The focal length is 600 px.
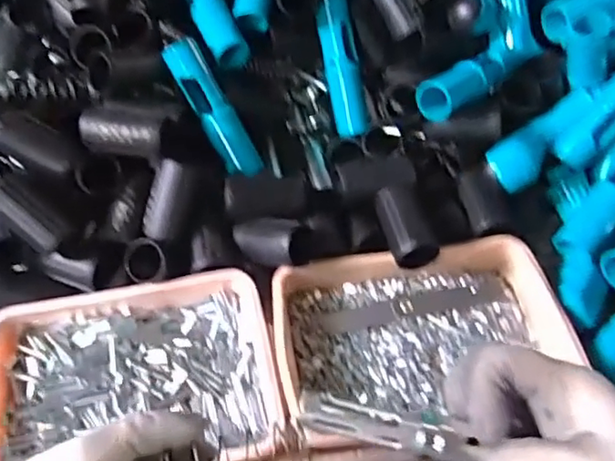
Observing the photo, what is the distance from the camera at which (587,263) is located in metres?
0.474

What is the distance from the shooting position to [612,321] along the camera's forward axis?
45.5 centimetres

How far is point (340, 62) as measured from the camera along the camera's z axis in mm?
538

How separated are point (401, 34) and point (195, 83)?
7.69 inches

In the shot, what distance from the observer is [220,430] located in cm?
41.6

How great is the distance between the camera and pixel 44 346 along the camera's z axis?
1.425ft

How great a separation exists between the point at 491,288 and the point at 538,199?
8.7 cm

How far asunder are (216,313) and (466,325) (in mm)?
193

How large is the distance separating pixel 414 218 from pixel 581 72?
21.1 cm

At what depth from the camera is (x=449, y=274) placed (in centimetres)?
49.8

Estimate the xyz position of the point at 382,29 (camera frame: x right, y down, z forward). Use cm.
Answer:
(6.8, -18.5, 55.8)

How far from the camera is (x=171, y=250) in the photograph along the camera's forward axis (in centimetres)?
45.7

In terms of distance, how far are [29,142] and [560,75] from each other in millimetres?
445

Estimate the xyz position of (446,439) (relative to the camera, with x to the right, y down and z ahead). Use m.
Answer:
(0.067, 0.101, 0.299)

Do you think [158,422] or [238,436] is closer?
[158,422]

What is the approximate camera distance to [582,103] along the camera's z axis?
0.525 metres

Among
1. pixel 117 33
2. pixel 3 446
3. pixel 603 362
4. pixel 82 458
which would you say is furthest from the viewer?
pixel 117 33

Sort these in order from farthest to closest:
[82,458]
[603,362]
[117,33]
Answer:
1. [117,33]
2. [603,362]
3. [82,458]

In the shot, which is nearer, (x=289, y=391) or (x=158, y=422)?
(x=158, y=422)

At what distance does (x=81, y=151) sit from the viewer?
442 millimetres

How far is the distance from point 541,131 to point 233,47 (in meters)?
0.271

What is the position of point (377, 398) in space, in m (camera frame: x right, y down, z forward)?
(0.049, 0.120, 0.439)
